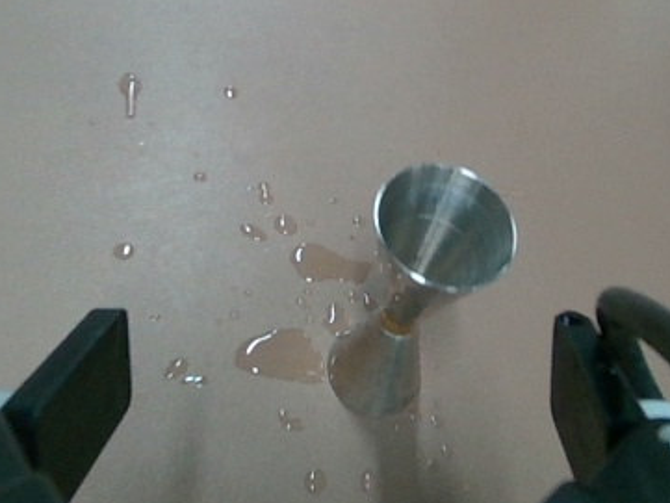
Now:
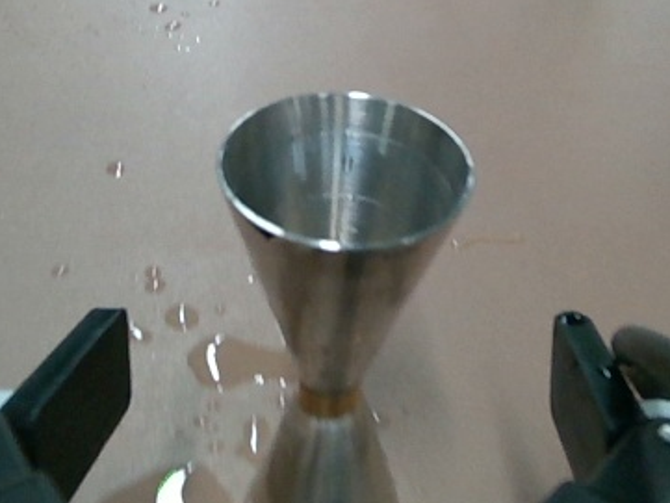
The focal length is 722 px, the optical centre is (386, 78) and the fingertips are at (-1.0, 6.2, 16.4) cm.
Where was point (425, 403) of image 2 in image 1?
[449, 328]
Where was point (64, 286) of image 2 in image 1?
[203, 190]
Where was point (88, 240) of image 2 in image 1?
[218, 153]
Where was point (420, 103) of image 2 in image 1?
[465, 60]
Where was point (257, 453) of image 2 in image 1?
[334, 326]
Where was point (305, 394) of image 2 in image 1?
[385, 316]
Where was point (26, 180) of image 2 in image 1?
[167, 93]
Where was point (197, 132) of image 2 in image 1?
[294, 65]
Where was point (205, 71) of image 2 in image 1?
[295, 1]
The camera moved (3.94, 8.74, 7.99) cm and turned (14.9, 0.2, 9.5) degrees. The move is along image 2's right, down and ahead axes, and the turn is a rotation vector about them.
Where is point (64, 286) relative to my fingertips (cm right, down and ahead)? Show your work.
Match in image 1: (203, 190)
Lens distortion: small
Corrected for the turn = (203, 190) rotated by (-14.9, -0.2, -9.5) degrees = (224, 427)
Disparity in x = 224 - 64 = 160 px
Pixels from centre = 224 - 386 = -162 px
Depth = (focal length * move right - pixels from centre * move ahead) / disparity = (722 * 3.94 - (-162) * 7.99) / 160 = (2844.68 - (-1294.38)) / 160 = 4139.06 / 160 = 25.9 cm
Right of the camera = (x - centre x) * depth / focal length = (64 - 386) * 25.9 / 722 = -11.6 cm
Down from the camera = (y - centre y) * depth / focal length = (286 - 78) * 25.9 / 722 = 7.5 cm
From the fingertips = (right, down, depth) - fingertips = (-11.6, 7.5, 25.9) - (-1.0, 6.2, 16.4) = (-10.6, 1.3, 9.5) cm
Between the fingers? no
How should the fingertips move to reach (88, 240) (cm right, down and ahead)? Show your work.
Match in image 1: (218, 153)
Lens distortion: small
Corrected for the turn = (218, 153) rotated by (-14.9, -0.2, -9.5) degrees = (236, 382)
Disparity in x = 236 - 88 = 148 px
Pixels from centre = 236 - 386 = -150 px
Depth = (focal length * move right - pixels from centre * move ahead) / disparity = (722 * 3.94 - (-150) * 7.99) / 148 = (2844.68 - (-1198.5)) / 148 = 4043.18 / 148 = 27.3 cm
Right of the camera: about -11.4 cm
Down from the camera: about 6.2 cm
From the fingertips = (right, down, depth) - fingertips = (-11.4, 6.2, 27.3) - (-1.0, 6.2, 16.4) = (-10.4, 0.0, 10.9) cm
Between the fingers? no
